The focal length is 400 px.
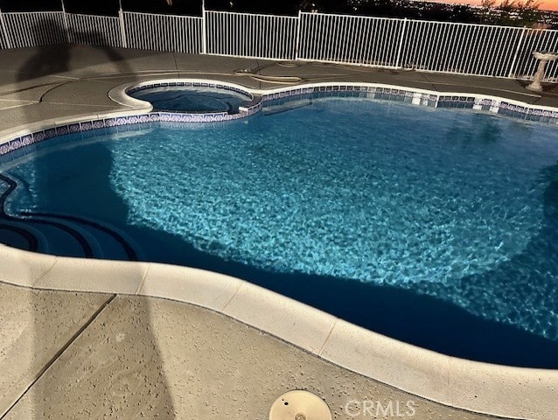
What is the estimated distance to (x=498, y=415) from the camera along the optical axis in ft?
9.28

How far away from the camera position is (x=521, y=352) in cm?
412

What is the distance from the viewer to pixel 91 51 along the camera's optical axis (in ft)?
45.1

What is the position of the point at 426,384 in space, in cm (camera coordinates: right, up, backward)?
(112, -132, -300)

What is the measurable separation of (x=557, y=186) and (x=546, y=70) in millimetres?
7895

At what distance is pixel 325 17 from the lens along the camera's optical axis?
1360 cm

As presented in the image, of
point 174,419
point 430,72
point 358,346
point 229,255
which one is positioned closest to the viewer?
point 174,419

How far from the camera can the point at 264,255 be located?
5.28 m

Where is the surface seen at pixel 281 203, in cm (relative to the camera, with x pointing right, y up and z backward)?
(4, 10, -633)

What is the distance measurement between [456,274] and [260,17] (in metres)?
11.8

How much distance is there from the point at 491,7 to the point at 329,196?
14012 millimetres

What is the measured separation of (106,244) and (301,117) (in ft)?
20.0

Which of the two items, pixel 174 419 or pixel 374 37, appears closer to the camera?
pixel 174 419

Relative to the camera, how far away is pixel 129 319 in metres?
3.40

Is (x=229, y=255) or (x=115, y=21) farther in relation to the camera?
(x=115, y=21)

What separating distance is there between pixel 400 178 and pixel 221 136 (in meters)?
3.87

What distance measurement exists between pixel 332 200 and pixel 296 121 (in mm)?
3823

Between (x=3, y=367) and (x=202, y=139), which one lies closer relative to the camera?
(x=3, y=367)

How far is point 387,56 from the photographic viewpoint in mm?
14053

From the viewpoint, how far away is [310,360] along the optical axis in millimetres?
3137

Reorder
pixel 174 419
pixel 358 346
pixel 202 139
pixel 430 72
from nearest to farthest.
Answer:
pixel 174 419, pixel 358 346, pixel 202 139, pixel 430 72

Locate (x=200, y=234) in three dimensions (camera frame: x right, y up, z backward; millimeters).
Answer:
(-1111, -342, -5609)

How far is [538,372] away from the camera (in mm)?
3166
